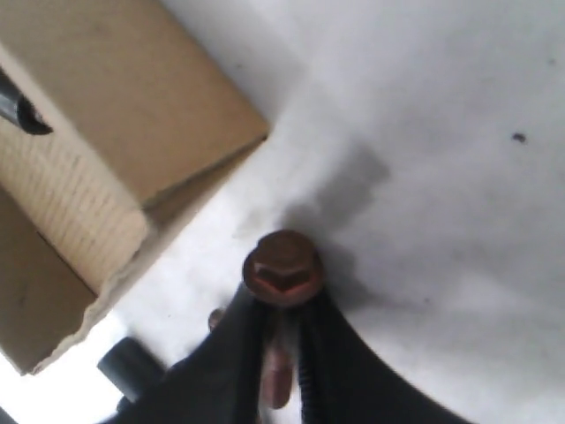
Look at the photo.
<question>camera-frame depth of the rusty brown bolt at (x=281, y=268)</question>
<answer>100 millimetres.</answer>
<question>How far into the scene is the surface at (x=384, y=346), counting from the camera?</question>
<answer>112 millimetres.</answer>
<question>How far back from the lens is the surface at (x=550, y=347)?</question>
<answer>87 millimetres.</answer>
